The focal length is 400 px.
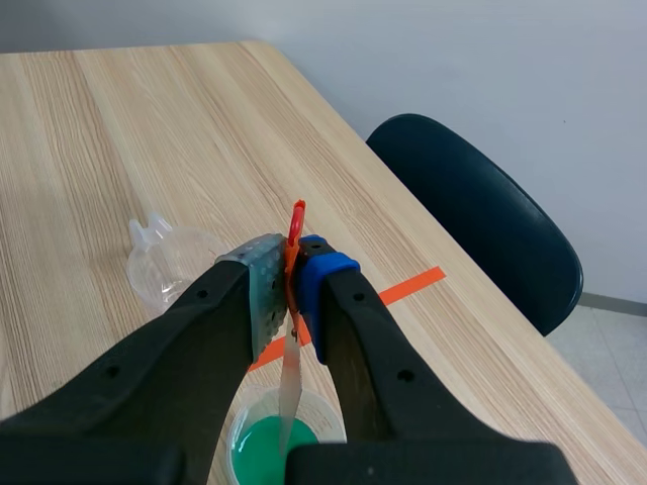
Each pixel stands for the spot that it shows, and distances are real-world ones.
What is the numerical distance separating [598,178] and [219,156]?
1.03m

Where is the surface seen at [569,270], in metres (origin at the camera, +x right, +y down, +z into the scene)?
(0.327, 0.040, 0.535)

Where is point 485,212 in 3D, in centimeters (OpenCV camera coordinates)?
(24.1, -4.3, 60.9)

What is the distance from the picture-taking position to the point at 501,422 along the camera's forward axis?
436 mm

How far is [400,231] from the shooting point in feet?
1.94

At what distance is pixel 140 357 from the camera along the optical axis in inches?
2.67

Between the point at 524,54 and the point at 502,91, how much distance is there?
89mm

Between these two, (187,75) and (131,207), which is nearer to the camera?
(131,207)

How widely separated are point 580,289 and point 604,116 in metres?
0.65

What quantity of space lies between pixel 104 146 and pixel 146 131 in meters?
0.06

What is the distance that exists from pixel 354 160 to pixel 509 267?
29.9 cm

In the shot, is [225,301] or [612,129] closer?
[225,301]

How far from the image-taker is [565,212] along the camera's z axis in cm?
118.4

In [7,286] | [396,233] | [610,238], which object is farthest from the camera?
[610,238]

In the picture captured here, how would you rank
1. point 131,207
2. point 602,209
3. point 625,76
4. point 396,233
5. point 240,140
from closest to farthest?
1. point 131,207
2. point 396,233
3. point 240,140
4. point 625,76
5. point 602,209

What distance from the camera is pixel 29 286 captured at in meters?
0.42

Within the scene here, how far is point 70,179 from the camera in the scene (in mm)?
516

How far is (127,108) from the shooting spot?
0.63 m

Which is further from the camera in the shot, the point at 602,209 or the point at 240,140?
the point at 602,209

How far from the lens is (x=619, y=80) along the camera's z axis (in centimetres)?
88.0

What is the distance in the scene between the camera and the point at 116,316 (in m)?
0.42

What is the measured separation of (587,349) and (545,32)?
115.1cm

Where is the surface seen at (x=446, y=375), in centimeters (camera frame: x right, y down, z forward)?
(13.6, 15.7, 45.9)
